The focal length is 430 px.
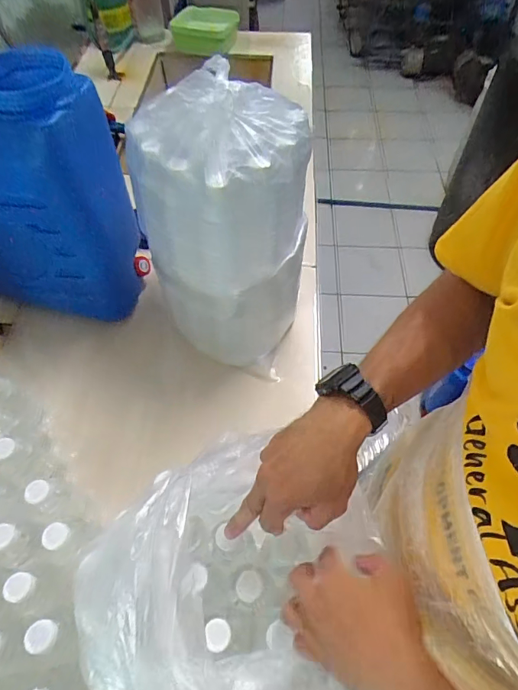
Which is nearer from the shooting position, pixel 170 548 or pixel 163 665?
pixel 163 665

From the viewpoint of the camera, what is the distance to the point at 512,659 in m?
0.281

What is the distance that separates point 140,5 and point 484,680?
1807 millimetres

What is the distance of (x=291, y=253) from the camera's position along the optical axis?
69.6cm

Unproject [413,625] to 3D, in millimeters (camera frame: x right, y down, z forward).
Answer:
(120, 218, 332)

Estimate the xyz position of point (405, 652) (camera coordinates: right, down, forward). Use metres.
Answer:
(0.109, 0.229, 0.318)

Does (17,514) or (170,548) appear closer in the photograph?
(170,548)

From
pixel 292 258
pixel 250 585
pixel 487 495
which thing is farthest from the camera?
pixel 292 258

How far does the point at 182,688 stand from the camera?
0.293m

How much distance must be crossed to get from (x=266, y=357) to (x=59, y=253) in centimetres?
40.1

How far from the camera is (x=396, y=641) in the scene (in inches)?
12.77

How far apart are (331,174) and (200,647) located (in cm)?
256.4

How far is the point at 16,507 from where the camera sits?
1.706ft

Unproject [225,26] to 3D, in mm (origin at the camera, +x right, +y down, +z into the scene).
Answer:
(-106, -1020, 1364)

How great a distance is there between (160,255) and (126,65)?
1129 millimetres

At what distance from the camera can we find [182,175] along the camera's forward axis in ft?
1.729

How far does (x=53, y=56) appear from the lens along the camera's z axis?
0.552 m

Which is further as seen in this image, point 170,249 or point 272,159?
point 170,249

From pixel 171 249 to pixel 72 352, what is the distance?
0.483 metres

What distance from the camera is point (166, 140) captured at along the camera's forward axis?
1.766 ft

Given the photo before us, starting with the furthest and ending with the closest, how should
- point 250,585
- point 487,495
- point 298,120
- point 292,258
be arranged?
point 292,258 → point 298,120 → point 250,585 → point 487,495

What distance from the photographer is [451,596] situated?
315mm

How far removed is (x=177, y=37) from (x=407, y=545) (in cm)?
171.1
